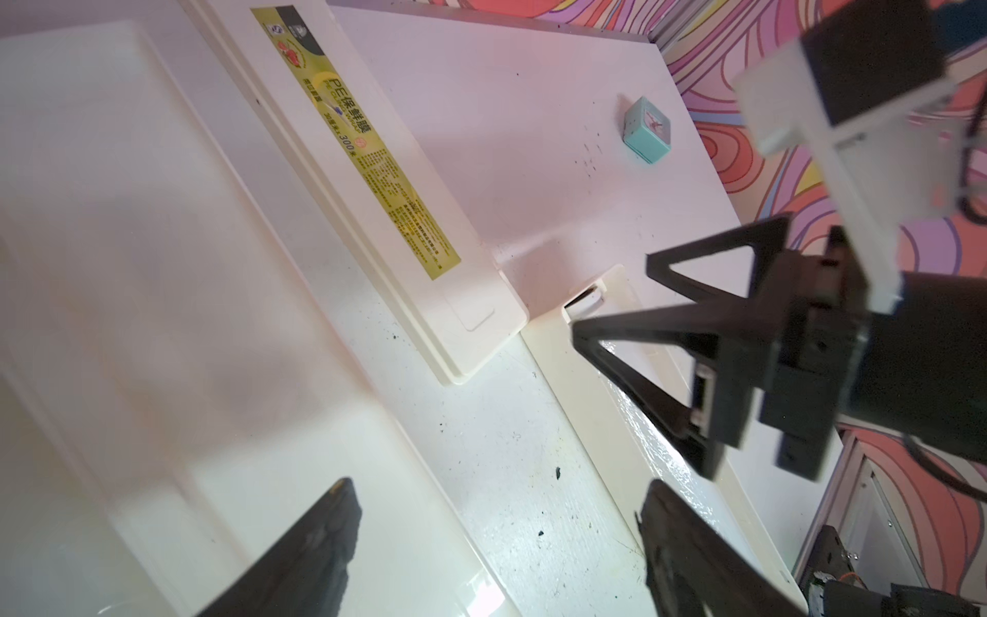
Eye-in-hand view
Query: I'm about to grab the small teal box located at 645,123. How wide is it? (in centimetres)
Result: 7.5 cm
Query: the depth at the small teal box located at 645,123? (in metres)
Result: 0.451 m
